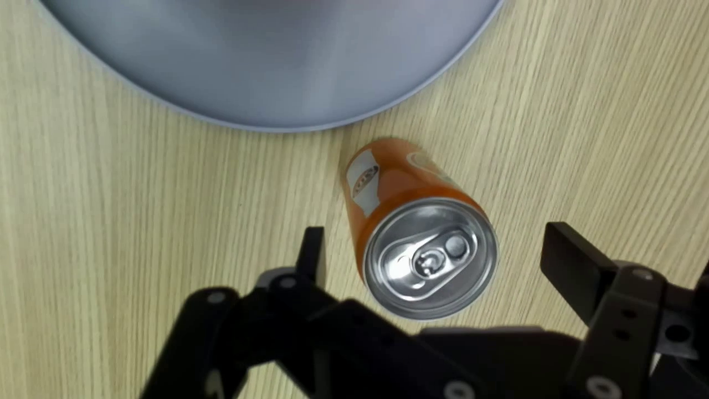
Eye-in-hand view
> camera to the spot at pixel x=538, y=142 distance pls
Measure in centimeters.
Around 24.8 cm.
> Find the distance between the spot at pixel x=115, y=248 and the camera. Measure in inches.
Around 9.7 in.
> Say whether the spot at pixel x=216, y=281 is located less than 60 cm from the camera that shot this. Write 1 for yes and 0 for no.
1
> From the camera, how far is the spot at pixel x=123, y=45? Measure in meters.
Around 0.207 m.
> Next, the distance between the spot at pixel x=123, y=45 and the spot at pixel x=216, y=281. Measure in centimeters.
Around 14.4 cm.
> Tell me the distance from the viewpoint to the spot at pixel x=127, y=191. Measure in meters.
Around 0.236 m.
